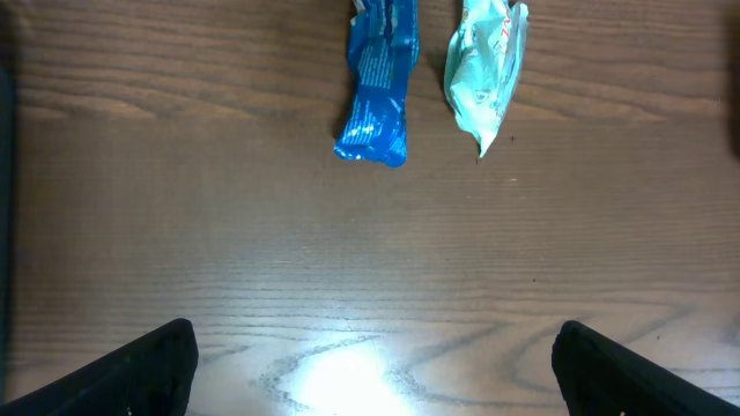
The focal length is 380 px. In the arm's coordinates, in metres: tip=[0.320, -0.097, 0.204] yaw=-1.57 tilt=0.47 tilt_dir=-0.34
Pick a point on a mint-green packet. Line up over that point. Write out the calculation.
Mint-green packet: at (489, 36)
Going straight down, the gripper lands at: (327, 245)
Gap right in the picture ~ 0.117 m
Gap up in the picture ~ 0.163 m
Picture right, in the arm's axes = (cos(yaw), sin(yaw)) = (cos(-1.57), sin(-1.57)) = (0.001, -1.000)
Picture up, in the arm's axes = (-sin(yaw), cos(yaw)) = (1.000, 0.001)
Move = gap right * picture right + gap up * picture up = 0.117 * (0.001, -1.000) + 0.163 * (1.000, 0.001) = (0.163, -0.117) m
Target = tip + move = (0.320, -0.097) + (0.163, -0.117) = (0.483, -0.214) m
Distance to move = sqrt(0.163**2 + (-0.117)**2) = 0.201 m
Lined up before the move (within 0.02 m)? 0.201 >= 0.02, so no
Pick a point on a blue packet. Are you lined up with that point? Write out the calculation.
Blue packet: at (384, 32)
Going straight down, the gripper lands at: (327, 245)
Gap right in the picture ~ 0.039 m
Gap up in the picture ~ 0.163 m
Picture right, in the arm's axes = (cos(yaw), sin(yaw)) = (cos(-1.57), sin(-1.57)) = (0.001, -1.000)
Picture up, in the arm's axes = (-sin(yaw), cos(yaw)) = (1.000, 0.001)
Move = gap right * picture right + gap up * picture up = 0.039 * (0.001, -1.000) + 0.163 * (1.000, 0.001) = (0.163, -0.039) m
Target = tip + move = (0.320, -0.097) + (0.163, -0.039) = (0.483, -0.136) m
Distance to move = sqrt(0.163**2 + (-0.039)**2) = 0.168 m
Lined up (within 0.02 m)? 0.168 >= 0.02, so no
